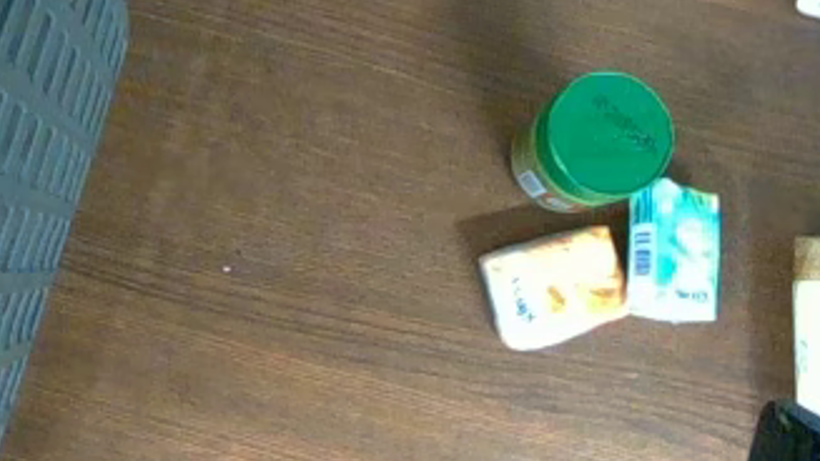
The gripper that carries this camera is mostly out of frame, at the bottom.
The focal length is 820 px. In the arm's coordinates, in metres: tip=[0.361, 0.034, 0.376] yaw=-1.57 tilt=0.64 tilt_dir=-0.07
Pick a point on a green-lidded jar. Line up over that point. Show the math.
Green-lidded jar: at (593, 149)
Where the gripper would land: (319, 344)
Error right in the image: about 0.139 m
Error up in the image: about 0.102 m
Image right, in the arm's axes = (cos(yaw), sin(yaw)) = (cos(-1.57), sin(-1.57)) = (0.001, -1.000)
Image up, in the arm's axes = (-sin(yaw), cos(yaw)) = (1.000, 0.001)
Move = error right * image right + error up * image up = 0.139 * (0.001, -1.000) + 0.102 * (1.000, 0.001) = (0.102, -0.139) m
Goal = tip + move = (0.361, 0.034) + (0.102, -0.139) = (0.463, -0.105) m
Length of the move = sqrt(0.102^2 + (-0.139)^2) = 0.172 m
Lined up before moving (within 0.02 m)? 0.172 >= 0.02, so no
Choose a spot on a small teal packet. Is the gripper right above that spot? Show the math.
Small teal packet: at (670, 289)
Where the gripper would land: (319, 344)
Error right in the image: about 0.195 m
Error up in the image: about 0.032 m
Image right, in the arm's axes = (cos(yaw), sin(yaw)) = (cos(-1.57), sin(-1.57)) = (0.001, -1.000)
Image up, in the arm's axes = (-sin(yaw), cos(yaw)) = (1.000, 0.001)
Move = error right * image right + error up * image up = 0.195 * (0.001, -1.000) + 0.032 * (1.000, 0.001) = (0.032, -0.195) m
Goal = tip + move = (0.361, 0.034) + (0.032, -0.195) = (0.393, -0.161) m
Length of the move = sqrt(0.032^2 + (-0.195)^2) = 0.198 m
Lined up (within 0.02 m)? 0.198 >= 0.02, so no
